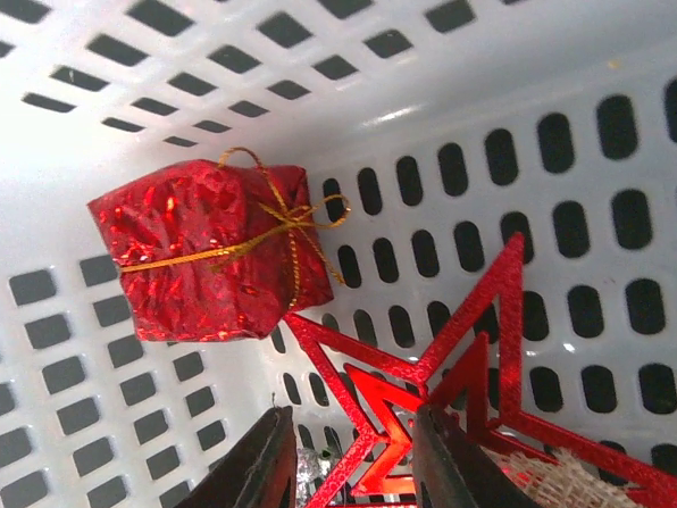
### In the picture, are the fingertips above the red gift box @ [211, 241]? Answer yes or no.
No.

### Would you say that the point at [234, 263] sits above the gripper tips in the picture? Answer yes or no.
Yes.

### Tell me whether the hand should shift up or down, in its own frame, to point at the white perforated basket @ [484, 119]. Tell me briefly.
It's up in the gripper's frame.

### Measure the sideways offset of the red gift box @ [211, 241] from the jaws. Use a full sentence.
I need to move sideways to line up with the red gift box @ [211, 241], and the move is 0.03 m to the left.

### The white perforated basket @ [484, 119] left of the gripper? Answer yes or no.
no

